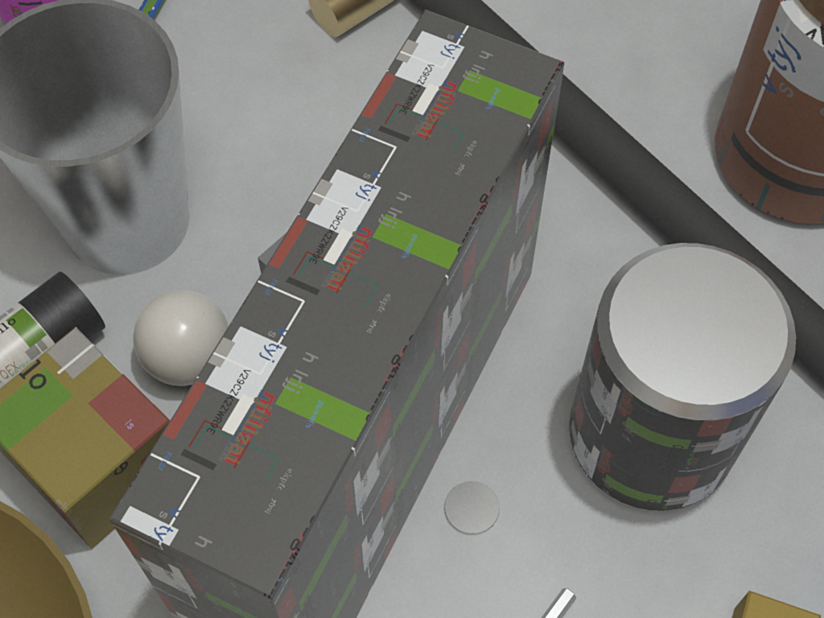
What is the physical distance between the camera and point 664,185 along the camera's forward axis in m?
0.610

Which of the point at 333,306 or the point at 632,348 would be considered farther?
the point at 632,348

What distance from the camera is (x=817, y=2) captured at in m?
0.512

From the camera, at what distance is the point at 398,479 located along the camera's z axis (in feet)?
1.643

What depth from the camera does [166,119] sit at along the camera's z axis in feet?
1.738

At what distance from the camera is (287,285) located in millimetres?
430

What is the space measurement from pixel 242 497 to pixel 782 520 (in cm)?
27.0

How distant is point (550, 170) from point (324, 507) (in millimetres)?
295

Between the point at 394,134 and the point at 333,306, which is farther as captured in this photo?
the point at 394,134

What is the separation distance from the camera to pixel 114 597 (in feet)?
1.789

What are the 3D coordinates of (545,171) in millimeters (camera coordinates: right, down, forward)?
(55, -57, 535)

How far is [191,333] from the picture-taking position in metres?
0.558

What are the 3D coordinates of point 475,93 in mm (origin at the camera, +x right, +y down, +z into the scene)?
(23, -78, 467)

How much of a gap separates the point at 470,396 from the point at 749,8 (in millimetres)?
273

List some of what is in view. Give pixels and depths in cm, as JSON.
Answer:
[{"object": "cup", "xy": [92, 108], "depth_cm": 60.3}, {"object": "ball", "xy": [178, 335], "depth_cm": 55.7}]

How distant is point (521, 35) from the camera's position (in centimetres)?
66.0

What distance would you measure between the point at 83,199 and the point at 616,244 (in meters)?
0.251

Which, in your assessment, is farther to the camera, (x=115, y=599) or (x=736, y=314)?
(x=115, y=599)
